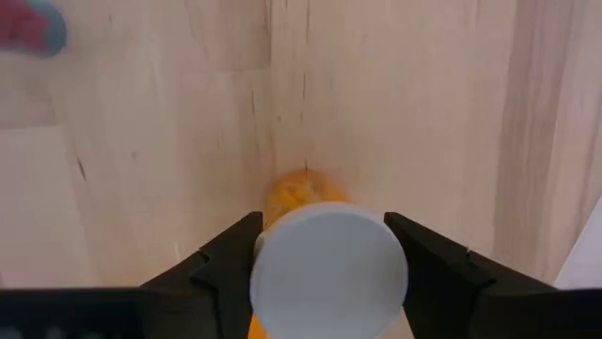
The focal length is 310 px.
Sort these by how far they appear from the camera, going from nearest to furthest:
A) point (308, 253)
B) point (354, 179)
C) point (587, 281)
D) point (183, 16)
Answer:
point (308, 253), point (183, 16), point (354, 179), point (587, 281)

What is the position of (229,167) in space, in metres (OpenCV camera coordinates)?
(-0.032, -0.002, 0.140)

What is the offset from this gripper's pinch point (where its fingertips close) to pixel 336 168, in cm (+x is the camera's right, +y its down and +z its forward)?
(0.7, -2.0, 3.5)

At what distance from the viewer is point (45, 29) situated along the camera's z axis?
0.376 ft

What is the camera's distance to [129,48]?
12.6cm

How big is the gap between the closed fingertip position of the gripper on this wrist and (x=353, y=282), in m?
0.028

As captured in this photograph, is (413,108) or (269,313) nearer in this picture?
(269,313)

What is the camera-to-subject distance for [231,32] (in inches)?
5.02

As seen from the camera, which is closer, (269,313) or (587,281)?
(269,313)

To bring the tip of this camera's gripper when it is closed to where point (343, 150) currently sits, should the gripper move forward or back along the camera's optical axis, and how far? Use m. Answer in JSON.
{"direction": "forward", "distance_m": 0.034}

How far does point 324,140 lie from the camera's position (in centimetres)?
14.1

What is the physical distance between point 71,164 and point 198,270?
109mm

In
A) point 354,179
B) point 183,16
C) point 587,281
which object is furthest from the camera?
point 587,281

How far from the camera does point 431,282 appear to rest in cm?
7.6

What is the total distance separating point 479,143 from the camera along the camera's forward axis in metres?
0.148

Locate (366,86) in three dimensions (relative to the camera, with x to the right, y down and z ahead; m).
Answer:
(0.030, -0.038, 0.137)

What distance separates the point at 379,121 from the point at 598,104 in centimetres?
11.1

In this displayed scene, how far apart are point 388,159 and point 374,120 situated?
20 millimetres

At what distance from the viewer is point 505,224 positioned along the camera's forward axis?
160 millimetres

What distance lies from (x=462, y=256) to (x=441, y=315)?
0.049 ft

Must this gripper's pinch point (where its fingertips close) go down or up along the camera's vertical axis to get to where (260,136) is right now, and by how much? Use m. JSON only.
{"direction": "up", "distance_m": 0.034}

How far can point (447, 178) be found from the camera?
0.495ft

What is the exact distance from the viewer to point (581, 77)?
0.145 metres

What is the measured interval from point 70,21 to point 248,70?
7.3 centimetres

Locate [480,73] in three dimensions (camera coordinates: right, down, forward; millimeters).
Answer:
(84, -45, 140)

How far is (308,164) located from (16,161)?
5.06 inches

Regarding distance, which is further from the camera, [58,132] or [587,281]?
[587,281]
